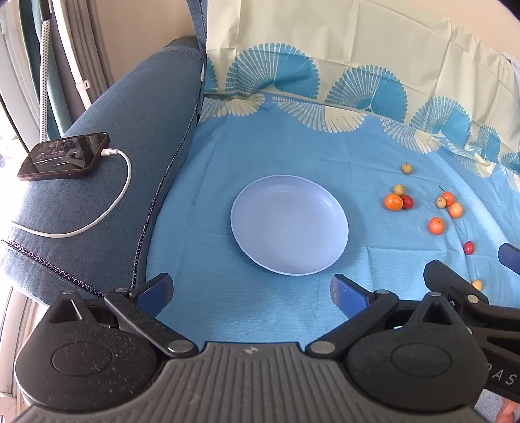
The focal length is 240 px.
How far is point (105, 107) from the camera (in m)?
0.335
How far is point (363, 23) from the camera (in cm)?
43.7
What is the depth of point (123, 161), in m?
0.281
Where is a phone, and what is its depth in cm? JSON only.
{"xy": [63, 155], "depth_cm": 24.9}
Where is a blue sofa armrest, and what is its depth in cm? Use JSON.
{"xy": [107, 156], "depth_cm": 27.1}
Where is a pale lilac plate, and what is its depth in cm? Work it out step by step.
Location: (338, 225)
Edge pixels: (230, 225), (348, 225)
Size in pixels = 348 − 230 = 118 px
Physical size ≈ 19.7 cm
Depth = focal length × physical size / size in pixels = 240 × 19.7 / 118 = 40.1 cm
